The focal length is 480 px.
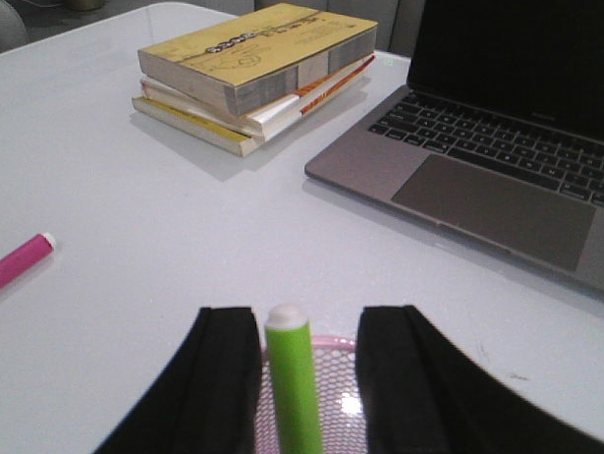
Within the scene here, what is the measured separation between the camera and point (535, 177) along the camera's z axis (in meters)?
0.415

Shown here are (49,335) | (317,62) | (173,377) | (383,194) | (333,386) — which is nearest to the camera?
(173,377)

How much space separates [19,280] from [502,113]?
45.9cm

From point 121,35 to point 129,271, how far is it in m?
0.474

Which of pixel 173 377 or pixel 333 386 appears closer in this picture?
pixel 173 377

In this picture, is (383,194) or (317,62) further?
(317,62)

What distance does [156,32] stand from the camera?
691 mm

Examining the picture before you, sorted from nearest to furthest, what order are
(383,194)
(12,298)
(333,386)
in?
(333,386) → (12,298) → (383,194)

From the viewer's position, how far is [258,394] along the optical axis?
10.1 cm

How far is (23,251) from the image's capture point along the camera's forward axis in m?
0.328

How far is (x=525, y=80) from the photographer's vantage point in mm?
483

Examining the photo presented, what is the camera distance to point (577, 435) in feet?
0.222

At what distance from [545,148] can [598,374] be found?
23.4cm

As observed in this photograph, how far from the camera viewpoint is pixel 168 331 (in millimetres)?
301

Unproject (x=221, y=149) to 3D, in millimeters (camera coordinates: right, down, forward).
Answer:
(-77, -74, 460)

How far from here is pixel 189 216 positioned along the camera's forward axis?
0.384 meters

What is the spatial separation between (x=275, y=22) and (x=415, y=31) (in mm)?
439

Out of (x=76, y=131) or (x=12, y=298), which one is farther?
(x=76, y=131)

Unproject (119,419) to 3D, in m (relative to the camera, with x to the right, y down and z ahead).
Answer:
(-0.097, 0.102, 0.261)

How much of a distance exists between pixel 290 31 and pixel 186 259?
289 mm

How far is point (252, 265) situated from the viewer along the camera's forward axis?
34.4 cm

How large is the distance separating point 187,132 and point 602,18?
1.293 ft

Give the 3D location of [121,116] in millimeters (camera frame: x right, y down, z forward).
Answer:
(-190, -116, 506)
